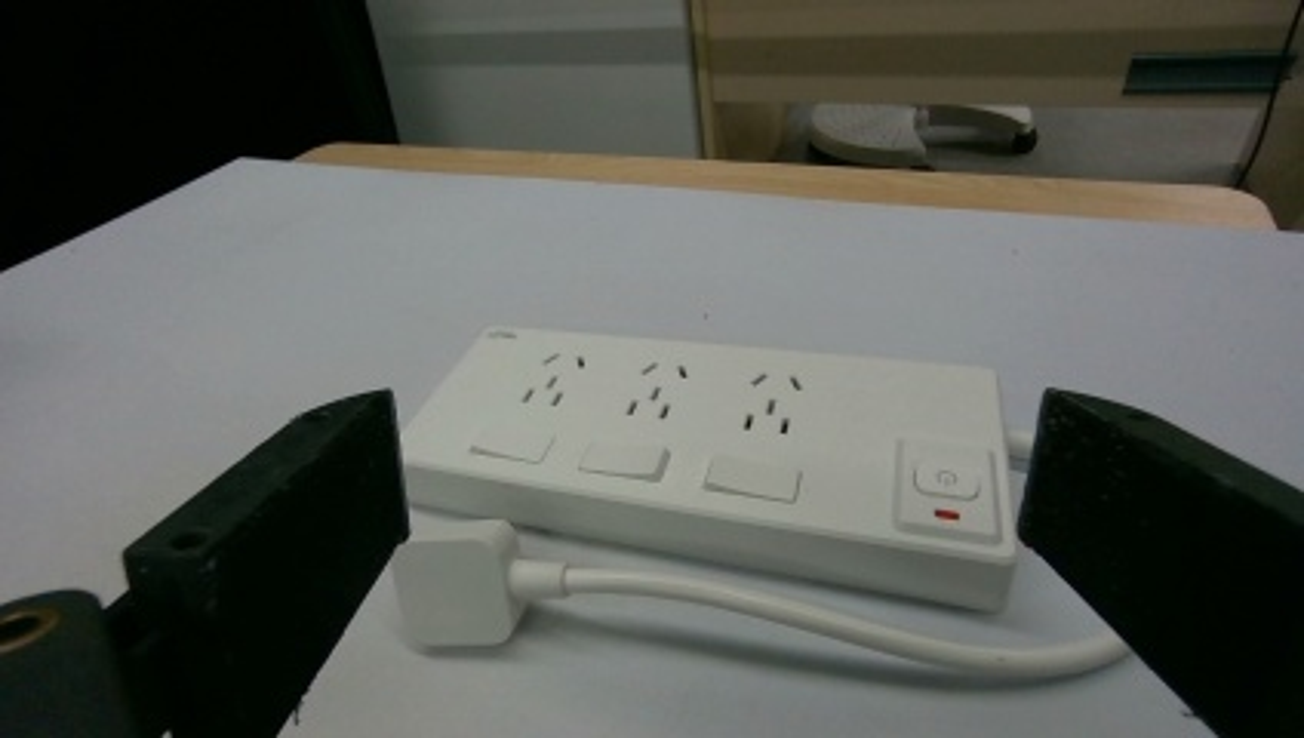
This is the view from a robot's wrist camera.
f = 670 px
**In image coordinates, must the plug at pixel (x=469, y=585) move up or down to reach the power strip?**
up

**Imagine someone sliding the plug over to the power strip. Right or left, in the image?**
right

